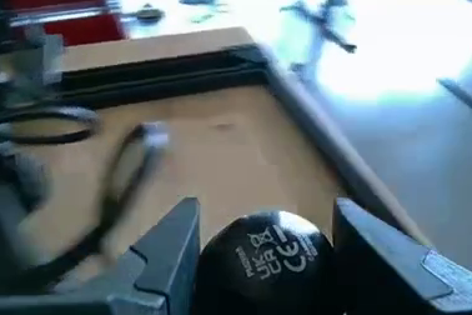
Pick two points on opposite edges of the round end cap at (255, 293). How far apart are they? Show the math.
Actual span ≈ 3.0 cm
Edges: (193, 300), (336, 286)
Apparent span = √((336 - 193)² + (300 - 286)²) = 144 px
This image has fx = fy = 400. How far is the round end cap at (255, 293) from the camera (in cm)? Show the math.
Distance from the camera = focal length × actual span / apparent span = 400 × 3.0 / 144 = 8.3 cm
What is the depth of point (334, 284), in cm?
8.6
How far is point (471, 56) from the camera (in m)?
2.112
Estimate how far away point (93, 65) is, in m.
0.471
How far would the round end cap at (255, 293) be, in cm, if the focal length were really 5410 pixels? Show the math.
Distance from the camera = focal length × actual span / apparent span = 5410 × 3.0 / 144 = 112.7 cm
